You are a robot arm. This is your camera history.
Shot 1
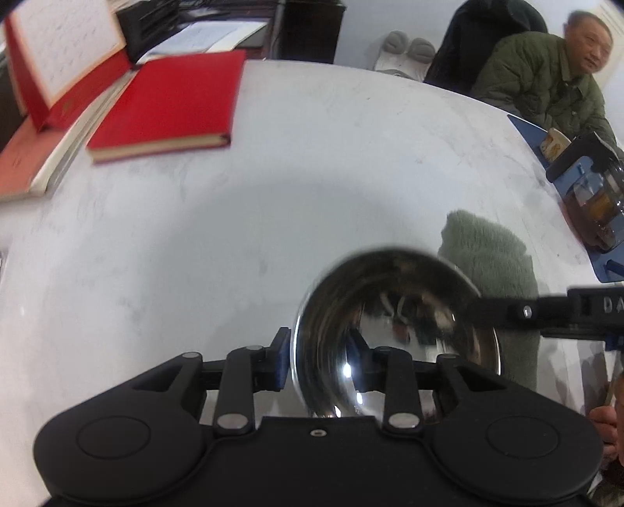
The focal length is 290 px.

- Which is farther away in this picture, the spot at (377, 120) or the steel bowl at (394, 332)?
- The more distant is the spot at (377, 120).
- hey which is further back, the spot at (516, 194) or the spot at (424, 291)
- The spot at (516, 194) is further.
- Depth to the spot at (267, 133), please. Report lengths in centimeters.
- Depth: 30.0 cm.
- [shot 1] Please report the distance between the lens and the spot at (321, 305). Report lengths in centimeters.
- 13.8 cm.
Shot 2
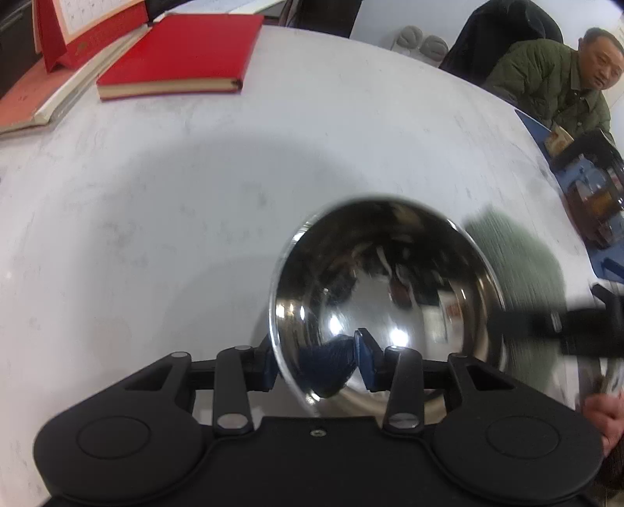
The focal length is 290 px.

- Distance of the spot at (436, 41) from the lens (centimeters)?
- Close to 140.0 cm.
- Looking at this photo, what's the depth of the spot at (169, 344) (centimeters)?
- Approximately 15.5 cm.
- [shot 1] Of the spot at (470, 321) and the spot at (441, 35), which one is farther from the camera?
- The spot at (441, 35), I'd say.
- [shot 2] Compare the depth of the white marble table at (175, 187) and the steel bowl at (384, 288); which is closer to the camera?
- The steel bowl is closer to the camera.
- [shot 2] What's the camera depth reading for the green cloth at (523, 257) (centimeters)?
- Looks like 25.6 cm.
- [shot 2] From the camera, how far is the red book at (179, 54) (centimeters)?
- It's about 24.6 cm away.
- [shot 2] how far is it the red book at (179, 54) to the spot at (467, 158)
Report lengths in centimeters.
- Straight line: 37.1 cm.
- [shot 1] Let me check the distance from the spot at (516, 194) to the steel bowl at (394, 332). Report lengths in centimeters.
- Around 31.8 cm, point to point.
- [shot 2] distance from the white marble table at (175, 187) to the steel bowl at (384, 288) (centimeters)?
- approx 17.0 cm
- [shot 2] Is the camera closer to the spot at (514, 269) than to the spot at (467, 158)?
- yep
